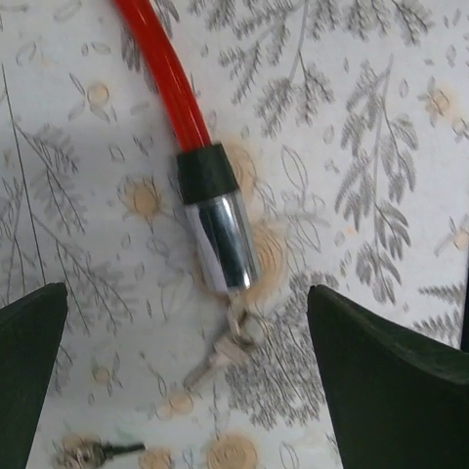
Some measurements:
gripper approach offset of the blurred silver key near [224, 349]:
0.4 in
the blurred silver key near [224, 349] lateral offset from the gripper axis:
0.7 in to the right
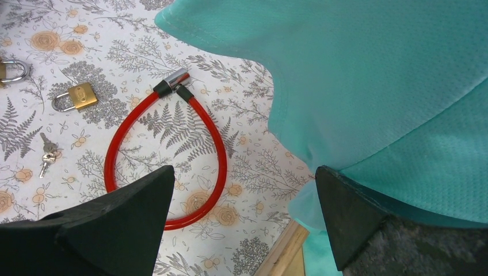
gripper approach offset of the smaller padlock near [77, 96]:
8.0 in
the smaller padlock near [77, 96] lateral offset from the gripper axis:
9.8 in to the left
